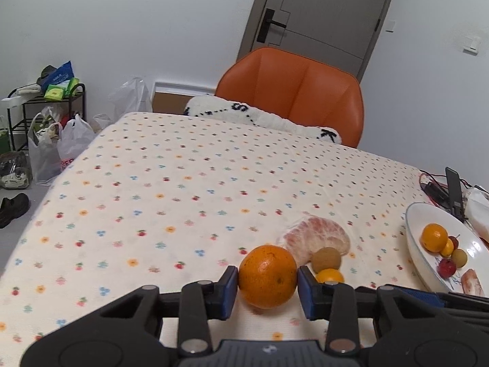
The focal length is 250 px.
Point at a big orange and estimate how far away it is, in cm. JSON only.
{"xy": [267, 276], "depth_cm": 14.2}
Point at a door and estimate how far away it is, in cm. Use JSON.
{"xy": [316, 25], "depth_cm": 128.4}
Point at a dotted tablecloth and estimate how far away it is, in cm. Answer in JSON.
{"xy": [177, 188], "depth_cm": 25.3}
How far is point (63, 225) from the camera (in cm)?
16.8
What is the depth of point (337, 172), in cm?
40.1
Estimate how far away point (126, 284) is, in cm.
15.4
